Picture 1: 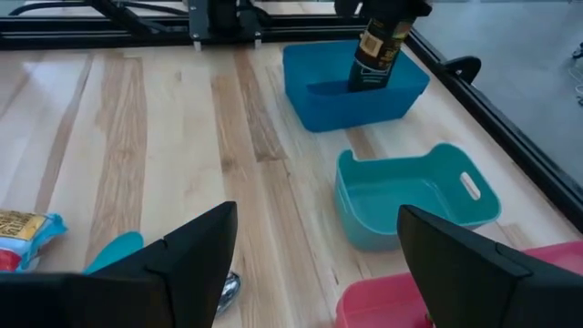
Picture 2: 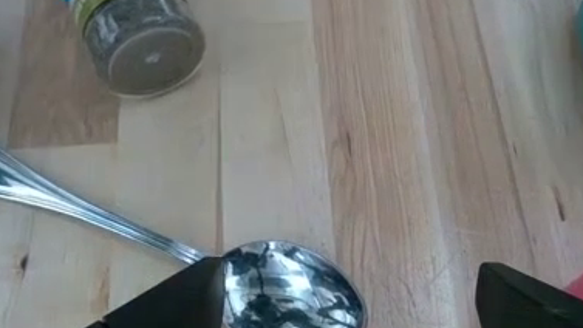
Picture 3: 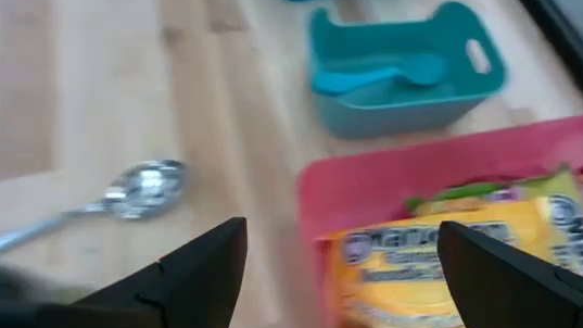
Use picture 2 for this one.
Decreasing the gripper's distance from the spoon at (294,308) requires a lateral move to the left.
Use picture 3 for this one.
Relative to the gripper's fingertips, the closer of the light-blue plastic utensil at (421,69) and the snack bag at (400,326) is the snack bag.
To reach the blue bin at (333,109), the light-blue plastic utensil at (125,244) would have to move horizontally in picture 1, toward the right.
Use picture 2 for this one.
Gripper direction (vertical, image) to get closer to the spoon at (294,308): down.
